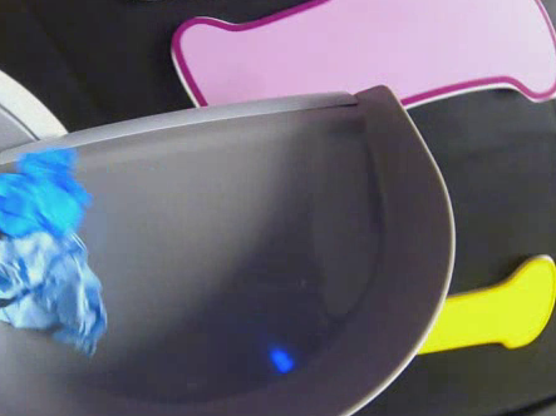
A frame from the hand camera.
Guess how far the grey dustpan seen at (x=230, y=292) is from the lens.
14.8 centimeters
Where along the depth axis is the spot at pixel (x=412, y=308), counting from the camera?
12.6 centimeters
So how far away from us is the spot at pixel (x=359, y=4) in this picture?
21.9 centimeters
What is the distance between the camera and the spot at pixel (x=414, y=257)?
13.9 centimeters
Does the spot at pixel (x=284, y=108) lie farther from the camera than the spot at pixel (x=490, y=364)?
no
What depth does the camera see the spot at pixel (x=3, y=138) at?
14.8 centimeters
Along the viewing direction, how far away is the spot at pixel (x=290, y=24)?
22.7 centimeters
